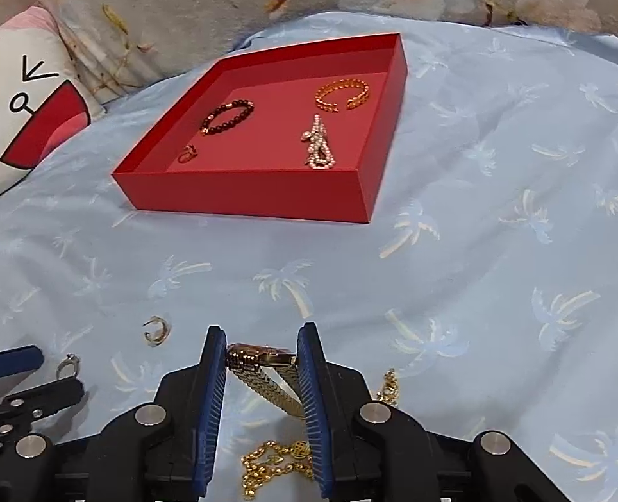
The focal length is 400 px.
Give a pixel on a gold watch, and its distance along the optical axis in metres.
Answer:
(267, 370), 0.129 metres

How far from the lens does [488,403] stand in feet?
0.56

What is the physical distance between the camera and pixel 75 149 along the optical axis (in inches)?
21.15

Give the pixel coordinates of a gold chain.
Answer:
(276,459)

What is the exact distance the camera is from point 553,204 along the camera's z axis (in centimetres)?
24.8

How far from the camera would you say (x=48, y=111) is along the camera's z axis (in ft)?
1.78

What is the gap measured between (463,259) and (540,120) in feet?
0.62

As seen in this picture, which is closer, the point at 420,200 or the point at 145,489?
the point at 145,489

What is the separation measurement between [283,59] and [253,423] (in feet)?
1.36

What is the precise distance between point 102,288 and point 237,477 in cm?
20.1

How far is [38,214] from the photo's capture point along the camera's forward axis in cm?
42.7

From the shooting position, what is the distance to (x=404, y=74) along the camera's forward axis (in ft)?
1.28

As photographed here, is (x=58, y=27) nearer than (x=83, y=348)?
No

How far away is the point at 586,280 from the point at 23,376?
15.66 inches

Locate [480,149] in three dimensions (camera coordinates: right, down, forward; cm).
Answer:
(14.7, -8.4, 30.8)

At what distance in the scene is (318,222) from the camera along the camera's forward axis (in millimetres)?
295

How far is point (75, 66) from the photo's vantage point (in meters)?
0.66

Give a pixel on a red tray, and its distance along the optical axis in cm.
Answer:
(247,193), 29.8 cm

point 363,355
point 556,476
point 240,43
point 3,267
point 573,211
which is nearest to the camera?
point 556,476

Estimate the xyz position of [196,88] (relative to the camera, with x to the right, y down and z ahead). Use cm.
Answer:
(-13.3, -19.7, 43.9)
